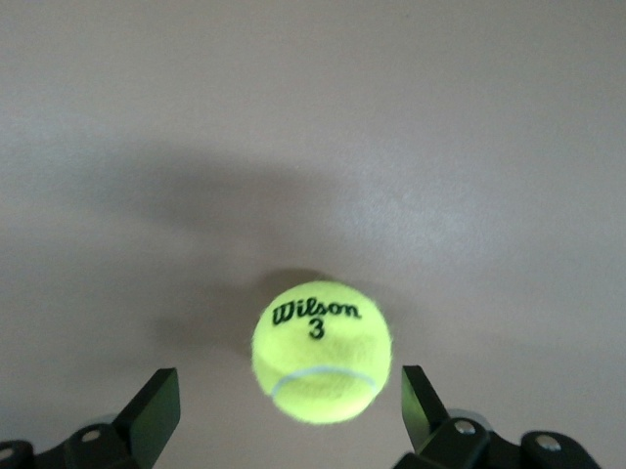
> Output the position of the white strip minus the position of the fingertips, along camera axes x right, y forward, z up, in mm.
[15, -5, 4]
> Where does the ball lie, in mm, relative to the point between the gripper's closed fingertips? Use camera axes x right, y forward, z up.
[14, -2, 16]
